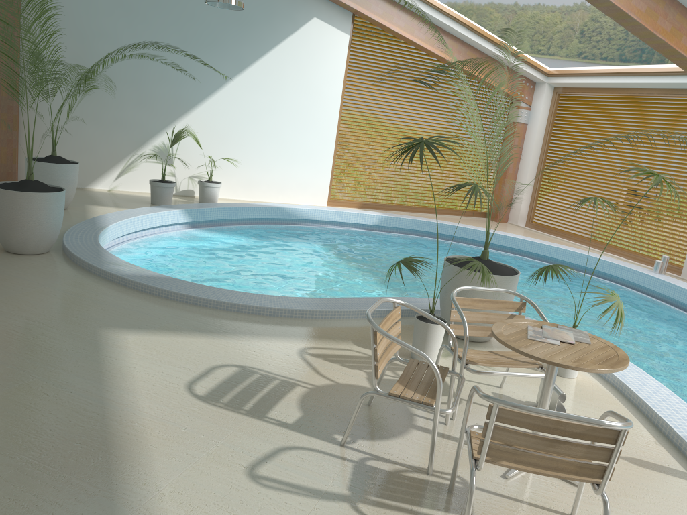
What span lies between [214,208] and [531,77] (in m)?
7.29

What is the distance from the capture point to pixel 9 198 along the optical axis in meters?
5.56

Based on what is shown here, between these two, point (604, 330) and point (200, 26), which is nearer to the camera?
point (604, 330)

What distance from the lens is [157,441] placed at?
9.87 feet

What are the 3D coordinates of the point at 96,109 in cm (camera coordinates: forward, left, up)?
(972, 404, 242)

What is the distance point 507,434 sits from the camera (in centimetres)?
242

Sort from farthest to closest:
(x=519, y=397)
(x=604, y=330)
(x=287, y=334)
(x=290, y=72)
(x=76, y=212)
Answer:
1. (x=290, y=72)
2. (x=76, y=212)
3. (x=604, y=330)
4. (x=287, y=334)
5. (x=519, y=397)

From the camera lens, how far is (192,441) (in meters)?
3.05

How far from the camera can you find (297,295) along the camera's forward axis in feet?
21.9

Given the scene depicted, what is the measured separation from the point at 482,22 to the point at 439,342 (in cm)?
1537

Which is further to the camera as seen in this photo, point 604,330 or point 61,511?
point 604,330

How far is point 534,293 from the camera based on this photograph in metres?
8.32

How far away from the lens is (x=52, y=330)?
4157 millimetres

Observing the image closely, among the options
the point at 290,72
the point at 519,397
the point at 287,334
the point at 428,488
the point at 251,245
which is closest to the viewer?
the point at 428,488

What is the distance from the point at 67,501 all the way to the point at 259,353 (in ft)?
6.28

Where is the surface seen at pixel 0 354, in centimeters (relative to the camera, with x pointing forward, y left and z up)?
(370, 214, -60)

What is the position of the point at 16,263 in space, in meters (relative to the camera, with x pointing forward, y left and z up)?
(5.52, 3.04, -0.06)

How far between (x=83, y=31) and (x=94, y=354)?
24.0ft

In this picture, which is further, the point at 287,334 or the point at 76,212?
the point at 76,212

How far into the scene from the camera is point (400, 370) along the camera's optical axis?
4333 mm

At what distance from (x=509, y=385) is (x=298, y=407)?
1.67m

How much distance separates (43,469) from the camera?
2673mm

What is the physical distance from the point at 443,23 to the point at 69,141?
697cm
